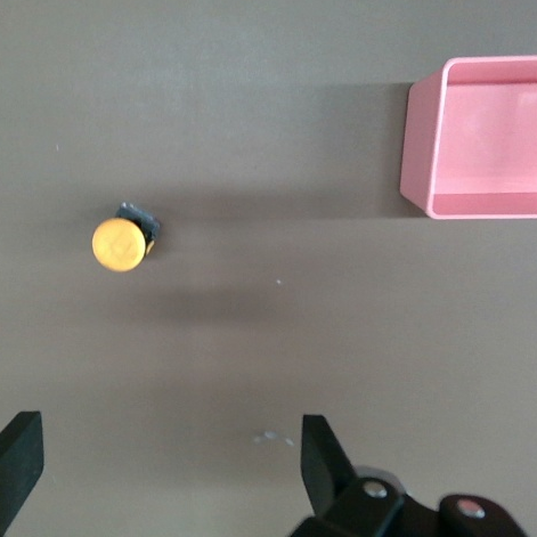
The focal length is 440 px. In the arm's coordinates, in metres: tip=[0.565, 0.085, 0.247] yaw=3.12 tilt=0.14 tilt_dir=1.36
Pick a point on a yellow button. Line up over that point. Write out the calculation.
Yellow button: pixel (118, 243)
Where the gripper would land: (198, 262)
Offset right in the image ≈ -0.055 m
Offset up in the image ≈ 0.036 m
Image right, in the arm's axes = (cos(yaw), sin(yaw)) = (cos(3.12), sin(3.12)) = (-1.000, 0.022)
Image up, in the arm's axes = (-sin(yaw), cos(yaw)) = (-0.022, -1.000)
Move = offset right · image right + offset up · image up = -0.055 · (-1.000, 0.022) + 0.036 · (-0.022, -1.000) = (0.054, -0.037) m
Target = tip + move = (0.565, 0.085) + (0.054, -0.037) = (0.619, 0.048) m
Length of the move = √(0.054² + (-0.037)²) = 0.065 m
Lined up already (within 0.02 m)? 0.065 ≥ 0.02, so no
